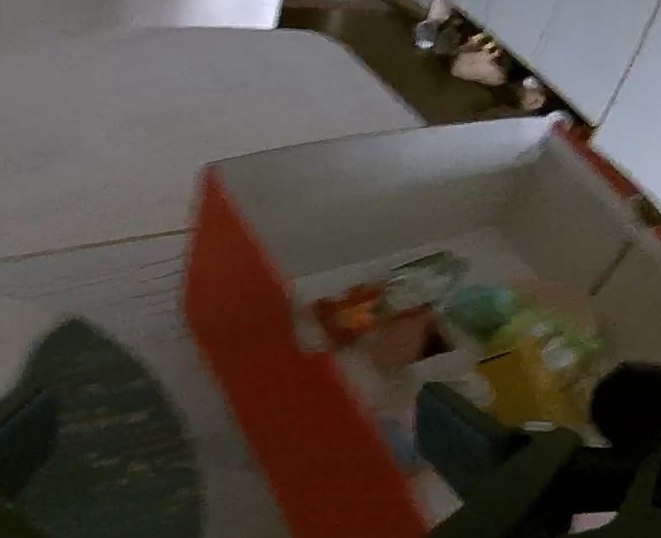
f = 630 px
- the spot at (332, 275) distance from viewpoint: 395 millimeters
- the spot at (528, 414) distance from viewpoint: 314 millimeters
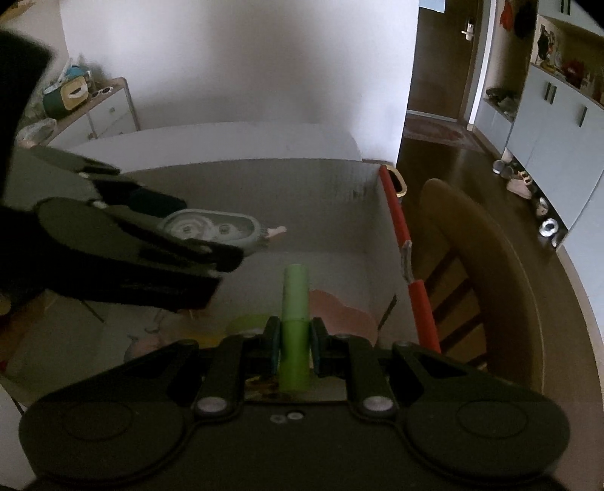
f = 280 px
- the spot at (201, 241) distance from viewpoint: 154 millimeters
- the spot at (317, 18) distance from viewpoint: 732 millimeters
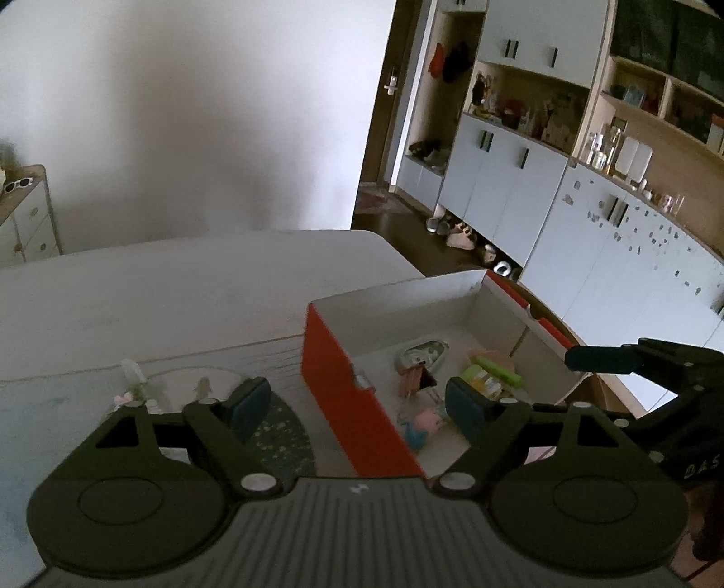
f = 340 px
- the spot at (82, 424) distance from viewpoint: 251 millimeters
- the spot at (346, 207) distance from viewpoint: 1393 millimeters
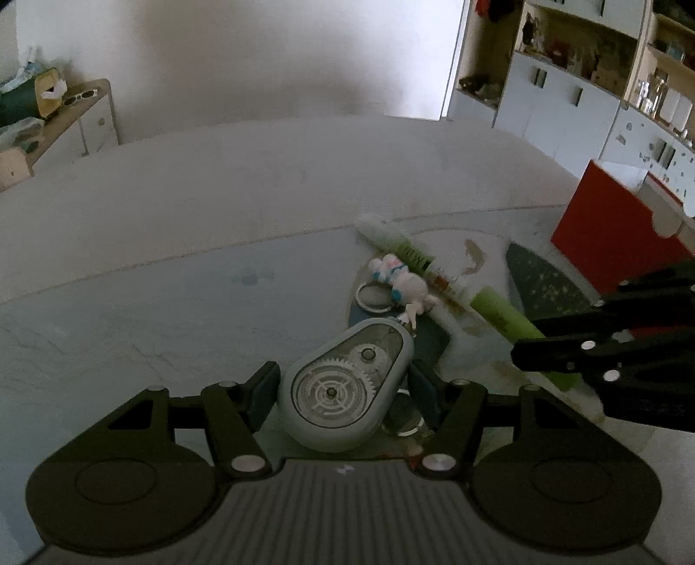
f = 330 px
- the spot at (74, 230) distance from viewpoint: 232 millimeters
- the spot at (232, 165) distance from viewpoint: 319 millimeters
